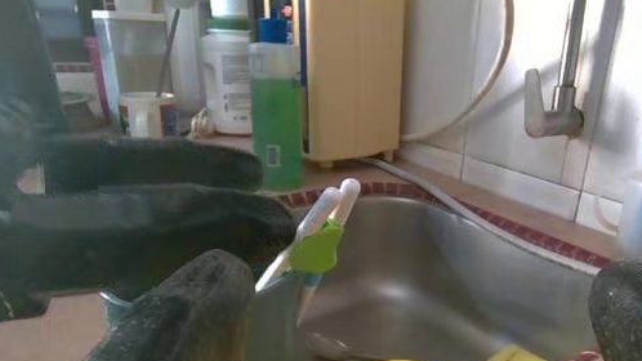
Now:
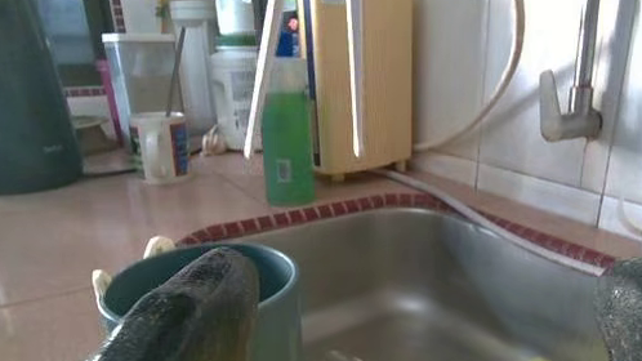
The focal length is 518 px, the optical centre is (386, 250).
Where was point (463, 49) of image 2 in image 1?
[453, 44]
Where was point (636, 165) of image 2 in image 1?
[613, 163]
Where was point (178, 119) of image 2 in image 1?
[168, 100]
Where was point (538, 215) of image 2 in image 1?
[519, 209]
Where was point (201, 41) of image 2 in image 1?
[192, 23]
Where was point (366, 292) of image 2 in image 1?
[350, 277]
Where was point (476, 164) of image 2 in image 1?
[461, 156]
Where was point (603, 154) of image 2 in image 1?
[583, 151]
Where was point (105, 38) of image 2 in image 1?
[95, 14]
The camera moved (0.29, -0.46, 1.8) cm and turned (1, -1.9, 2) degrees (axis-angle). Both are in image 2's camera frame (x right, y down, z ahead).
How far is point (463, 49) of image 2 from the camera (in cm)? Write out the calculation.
Same point in image 1: (453, 44)
Lens distortion: small
Corrected for the turn = (453, 44) rotated by (-1, 1.9, -2) degrees = (463, 51)
Disparity in y = 51 - 49 = 2 px, too small to triangulate
Depth by eye ≈ 68.6 cm
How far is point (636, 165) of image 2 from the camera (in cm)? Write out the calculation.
Same point in image 1: (613, 163)
Lens distortion: small
Corrected for the turn = (613, 163) rotated by (-1, 1.9, -2) degrees = (630, 163)
Disparity in x = 630 - 636 = -6 px, too small to triangulate
Depth by eye ≈ 52.8 cm
